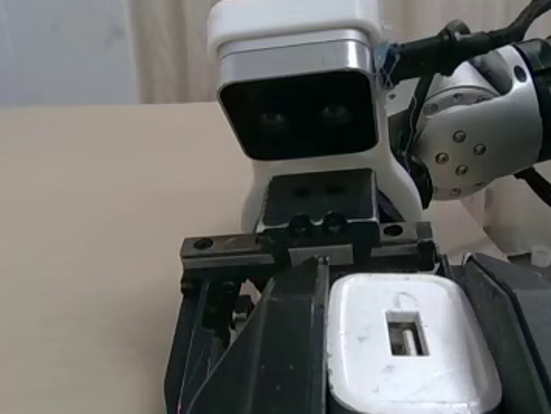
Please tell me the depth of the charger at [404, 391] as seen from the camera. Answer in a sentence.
From the lens, the charger at [404, 391] is about 7.3 cm away.
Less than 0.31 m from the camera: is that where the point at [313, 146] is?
yes
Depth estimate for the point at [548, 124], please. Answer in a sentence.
Looking through the camera, the point at [548, 124] is about 25.3 cm away.
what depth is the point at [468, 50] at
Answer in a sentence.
The distance between the lens and the point at [468, 50] is 18.2 cm.
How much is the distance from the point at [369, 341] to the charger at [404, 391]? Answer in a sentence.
The actual distance between the point at [369, 341] and the charger at [404, 391] is close to 1.0 cm.
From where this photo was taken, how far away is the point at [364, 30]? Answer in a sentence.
Seen from the camera, the point at [364, 30] lies at a depth of 15.6 cm.
